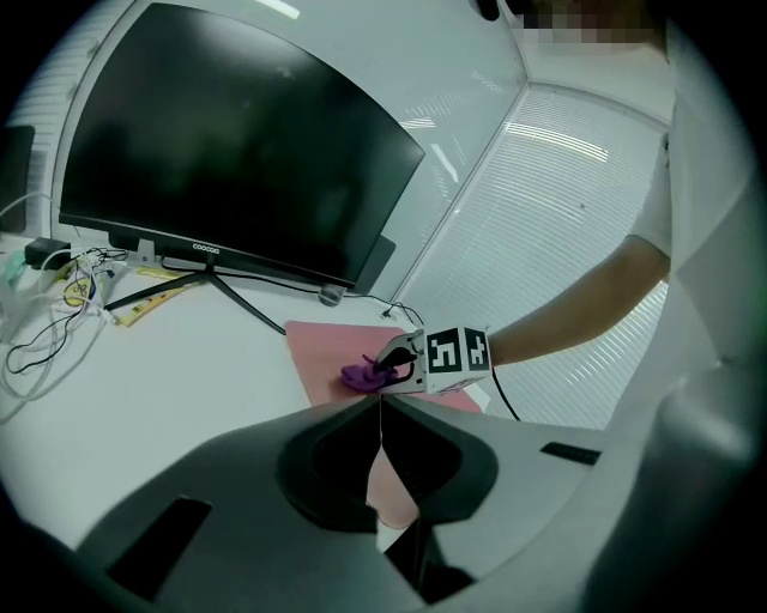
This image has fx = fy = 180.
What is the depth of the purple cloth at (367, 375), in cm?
29.9
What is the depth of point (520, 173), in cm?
57.1
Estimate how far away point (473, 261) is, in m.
0.71
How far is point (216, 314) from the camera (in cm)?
26.1
